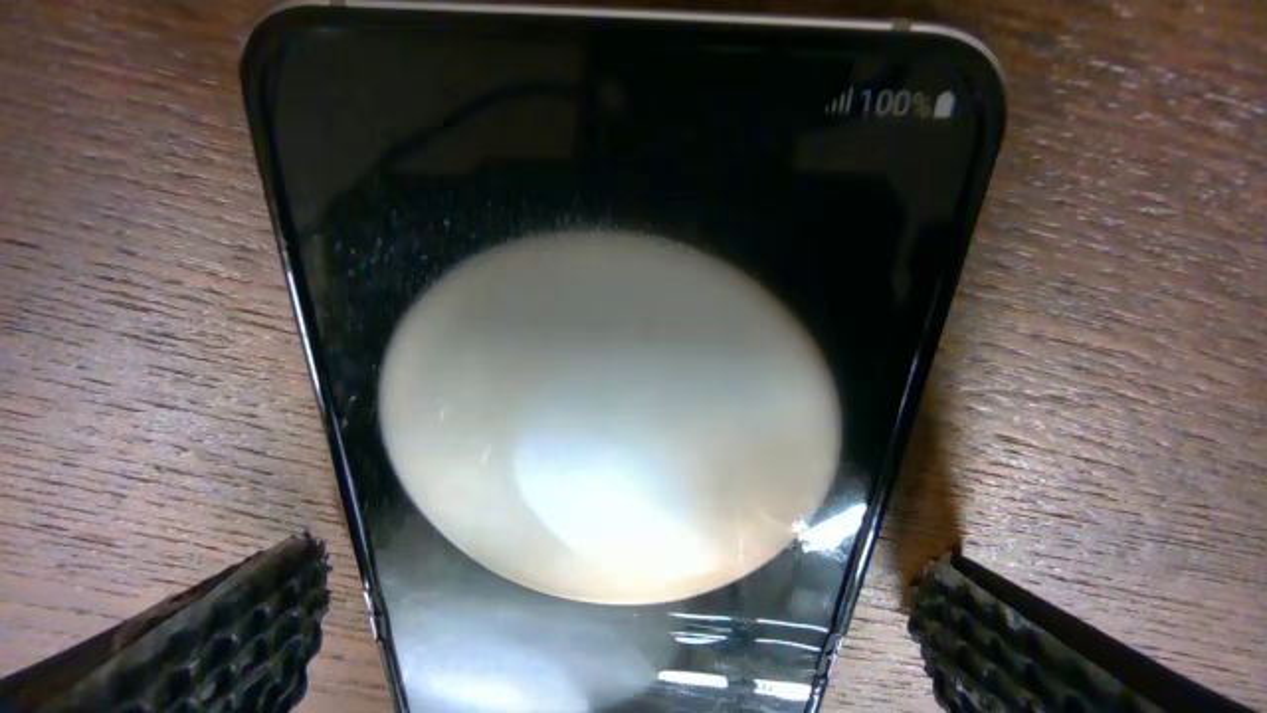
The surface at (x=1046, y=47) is 0.00 m above the table.
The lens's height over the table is 0.07 m.
